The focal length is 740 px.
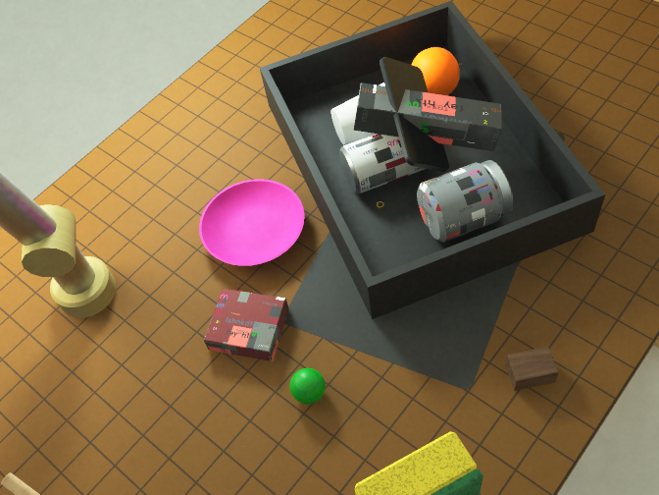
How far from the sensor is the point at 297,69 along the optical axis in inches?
42.03

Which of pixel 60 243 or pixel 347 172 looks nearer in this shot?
pixel 60 243

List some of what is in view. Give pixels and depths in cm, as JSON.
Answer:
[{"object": "box", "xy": [431, 117], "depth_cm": 91.4}, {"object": "ball", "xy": [307, 386], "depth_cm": 81.2}, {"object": "phone", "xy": [408, 133], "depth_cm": 91.0}]

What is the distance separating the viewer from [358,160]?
3.110 ft

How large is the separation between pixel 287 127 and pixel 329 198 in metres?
0.144

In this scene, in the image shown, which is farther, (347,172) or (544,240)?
(347,172)

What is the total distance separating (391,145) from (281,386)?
13.20 inches

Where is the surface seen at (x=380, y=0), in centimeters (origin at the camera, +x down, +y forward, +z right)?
(-40.7, 122.4, 8.3)

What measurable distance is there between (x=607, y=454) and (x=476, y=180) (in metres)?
1.041

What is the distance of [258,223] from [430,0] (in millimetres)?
504

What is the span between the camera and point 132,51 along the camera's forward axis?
2.623 m

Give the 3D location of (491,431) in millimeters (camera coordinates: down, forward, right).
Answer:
(198, 800, 175)

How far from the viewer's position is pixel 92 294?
91.6cm

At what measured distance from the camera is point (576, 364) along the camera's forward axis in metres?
0.832

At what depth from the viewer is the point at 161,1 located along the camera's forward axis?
108.93 inches

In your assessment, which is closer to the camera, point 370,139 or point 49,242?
point 49,242

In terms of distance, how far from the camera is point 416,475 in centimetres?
43.8

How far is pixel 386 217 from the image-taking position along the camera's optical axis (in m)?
0.971
